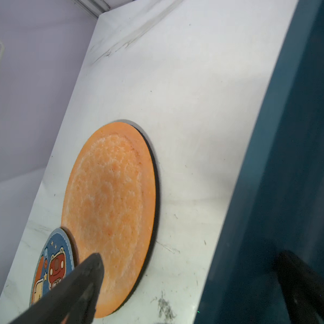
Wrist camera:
Right now, the plain orange coaster seen at (109, 210) is 15.7 cm from the gripper tips.
